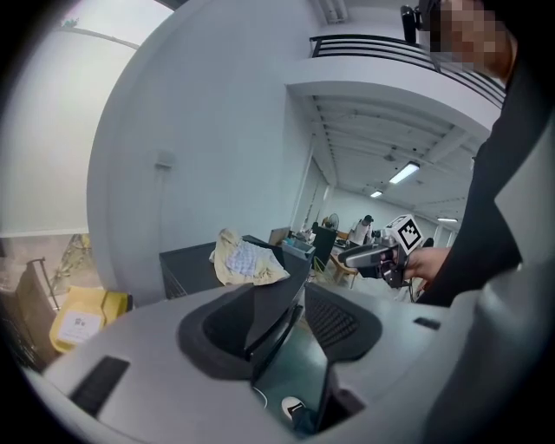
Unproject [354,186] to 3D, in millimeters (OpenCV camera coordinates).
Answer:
(2900, -1306, 4468)

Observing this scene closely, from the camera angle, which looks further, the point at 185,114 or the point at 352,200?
the point at 352,200

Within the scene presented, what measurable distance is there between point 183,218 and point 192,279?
49.3cm

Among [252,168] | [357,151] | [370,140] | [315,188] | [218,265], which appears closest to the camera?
[218,265]

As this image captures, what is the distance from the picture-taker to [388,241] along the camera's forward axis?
23.6 cm

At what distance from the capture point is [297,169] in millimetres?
1919

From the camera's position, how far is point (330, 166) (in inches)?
139.86

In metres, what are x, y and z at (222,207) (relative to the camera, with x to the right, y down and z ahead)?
(-0.422, -0.104, 0.951)

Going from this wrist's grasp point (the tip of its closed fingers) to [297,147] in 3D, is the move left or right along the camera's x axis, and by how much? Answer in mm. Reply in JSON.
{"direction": "right", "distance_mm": 263}

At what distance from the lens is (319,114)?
1.679 meters

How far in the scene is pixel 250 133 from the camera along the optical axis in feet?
3.061

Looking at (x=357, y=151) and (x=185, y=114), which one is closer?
(x=185, y=114)

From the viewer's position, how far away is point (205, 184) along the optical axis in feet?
2.537

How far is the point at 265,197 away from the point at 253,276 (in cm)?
107.8

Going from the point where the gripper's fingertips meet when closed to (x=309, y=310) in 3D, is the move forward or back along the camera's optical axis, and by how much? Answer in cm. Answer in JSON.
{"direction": "back", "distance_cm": 2.2}

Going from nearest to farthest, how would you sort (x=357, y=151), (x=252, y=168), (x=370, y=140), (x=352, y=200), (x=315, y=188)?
(x=252, y=168) → (x=370, y=140) → (x=357, y=151) → (x=315, y=188) → (x=352, y=200)

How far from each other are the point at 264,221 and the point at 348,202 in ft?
13.805

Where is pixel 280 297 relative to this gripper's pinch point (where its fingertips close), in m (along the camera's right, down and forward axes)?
(0.002, 0.212, 0.310)

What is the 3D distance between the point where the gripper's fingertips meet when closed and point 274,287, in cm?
40.4

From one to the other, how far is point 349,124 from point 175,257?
2576 mm

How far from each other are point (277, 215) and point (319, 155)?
6.489 ft

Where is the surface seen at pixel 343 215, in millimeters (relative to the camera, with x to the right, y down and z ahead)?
(2463, -214, 4569)

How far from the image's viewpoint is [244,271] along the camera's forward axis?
1.467ft

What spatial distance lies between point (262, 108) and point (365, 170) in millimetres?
3350

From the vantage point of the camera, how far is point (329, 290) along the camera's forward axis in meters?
0.078

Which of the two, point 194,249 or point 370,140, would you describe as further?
point 370,140

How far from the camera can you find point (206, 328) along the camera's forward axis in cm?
4.7
